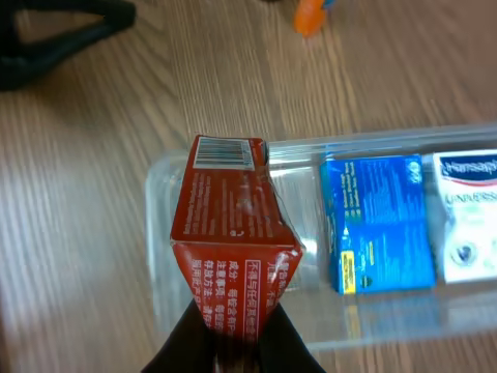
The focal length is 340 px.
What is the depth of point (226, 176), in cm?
9.4
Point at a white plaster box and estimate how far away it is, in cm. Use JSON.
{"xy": [479, 211], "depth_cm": 26.9}
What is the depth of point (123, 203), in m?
0.310
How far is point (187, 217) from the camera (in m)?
0.075
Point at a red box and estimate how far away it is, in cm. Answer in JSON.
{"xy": [226, 228], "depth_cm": 7.1}
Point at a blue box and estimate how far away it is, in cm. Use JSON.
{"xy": [376, 224], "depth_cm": 27.7}
